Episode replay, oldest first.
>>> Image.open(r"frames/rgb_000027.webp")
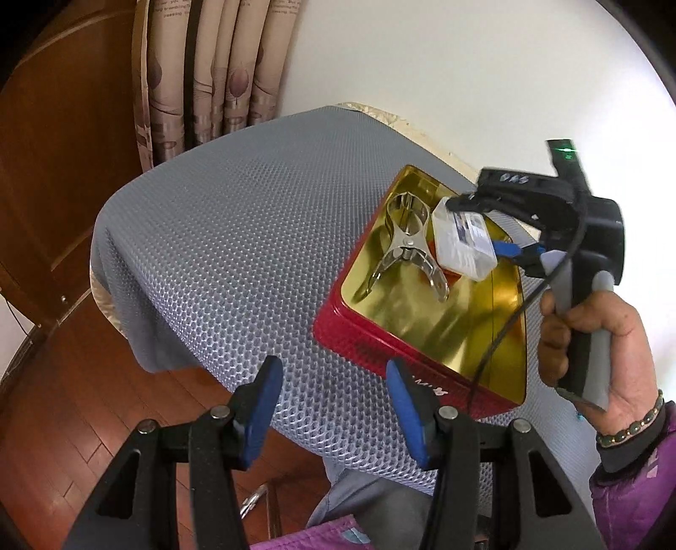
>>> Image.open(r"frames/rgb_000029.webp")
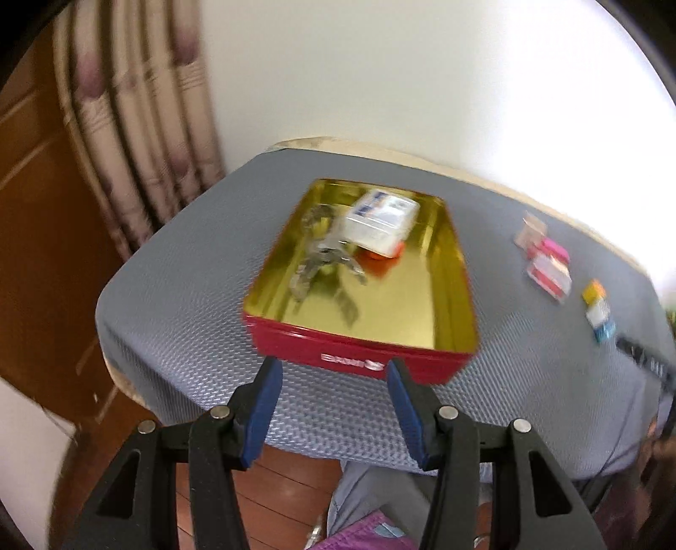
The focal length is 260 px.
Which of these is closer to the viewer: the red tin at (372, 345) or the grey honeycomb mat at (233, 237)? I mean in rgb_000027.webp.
red tin

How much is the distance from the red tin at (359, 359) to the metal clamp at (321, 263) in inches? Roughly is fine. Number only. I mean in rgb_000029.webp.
5

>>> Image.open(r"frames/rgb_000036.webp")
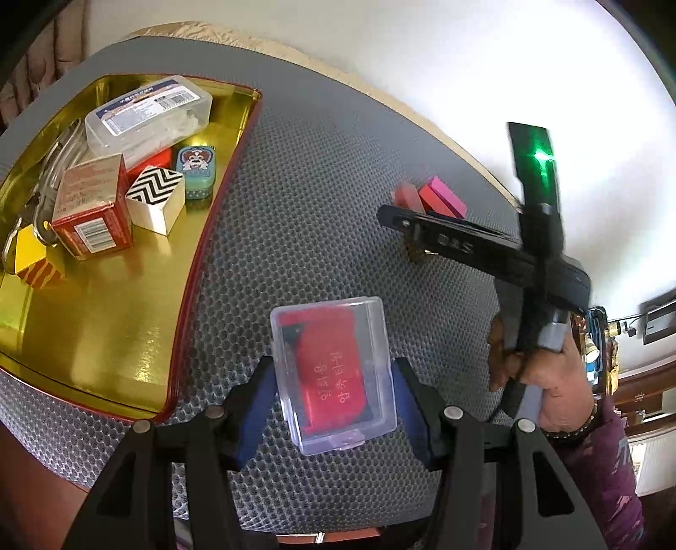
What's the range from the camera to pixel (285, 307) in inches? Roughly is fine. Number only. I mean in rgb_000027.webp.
8

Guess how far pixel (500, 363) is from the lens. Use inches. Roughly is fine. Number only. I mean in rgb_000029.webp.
8

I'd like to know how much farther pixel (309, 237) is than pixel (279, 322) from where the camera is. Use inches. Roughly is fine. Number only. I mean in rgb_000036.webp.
3

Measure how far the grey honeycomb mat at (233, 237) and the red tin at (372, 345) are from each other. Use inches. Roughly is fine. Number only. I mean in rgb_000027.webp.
6

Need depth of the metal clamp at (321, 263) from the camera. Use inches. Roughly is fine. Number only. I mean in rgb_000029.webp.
11

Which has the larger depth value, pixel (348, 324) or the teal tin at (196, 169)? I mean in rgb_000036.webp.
teal tin at (196, 169)

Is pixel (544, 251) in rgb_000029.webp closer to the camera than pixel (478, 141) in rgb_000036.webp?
yes

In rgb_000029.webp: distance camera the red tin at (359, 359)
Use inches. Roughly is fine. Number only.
8

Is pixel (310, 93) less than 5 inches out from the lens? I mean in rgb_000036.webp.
no

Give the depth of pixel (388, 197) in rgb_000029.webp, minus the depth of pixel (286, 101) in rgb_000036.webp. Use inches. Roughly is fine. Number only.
3

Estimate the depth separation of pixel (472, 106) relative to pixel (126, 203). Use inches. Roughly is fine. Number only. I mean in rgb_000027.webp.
7

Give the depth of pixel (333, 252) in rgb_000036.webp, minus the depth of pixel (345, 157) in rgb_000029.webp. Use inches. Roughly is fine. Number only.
-12

